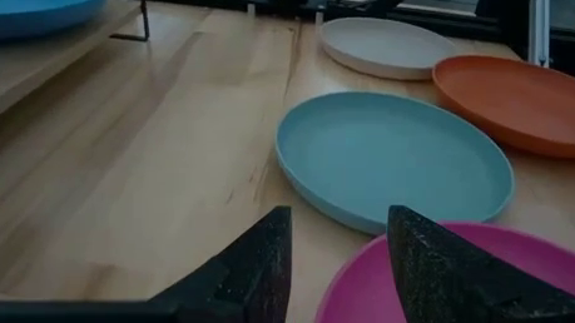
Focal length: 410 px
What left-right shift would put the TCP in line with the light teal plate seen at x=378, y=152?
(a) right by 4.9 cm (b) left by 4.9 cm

(a) right by 4.9 cm

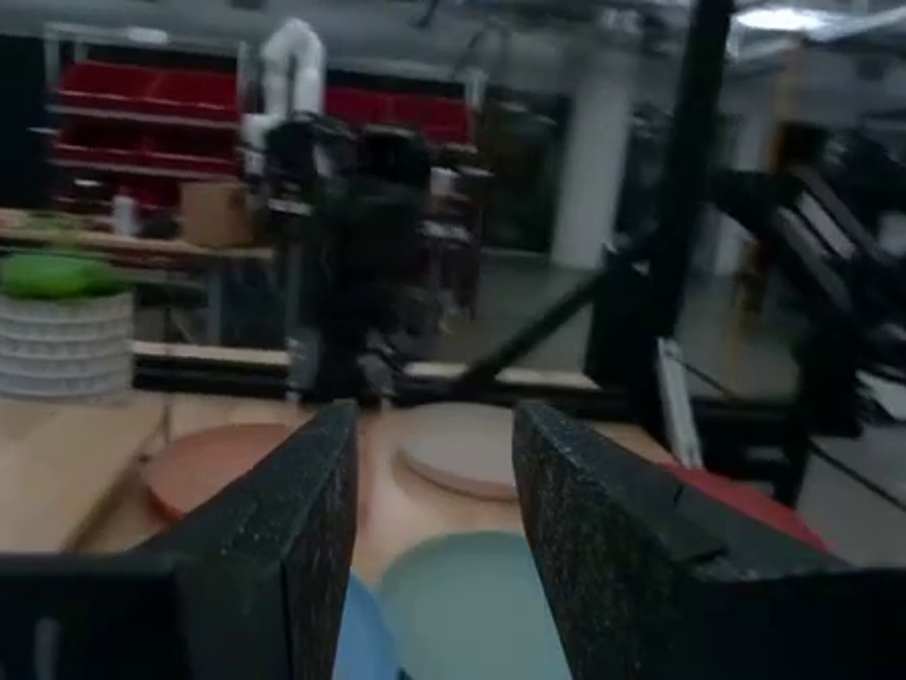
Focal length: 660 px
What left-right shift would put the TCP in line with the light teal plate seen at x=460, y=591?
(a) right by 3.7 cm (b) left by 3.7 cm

(a) right by 3.7 cm

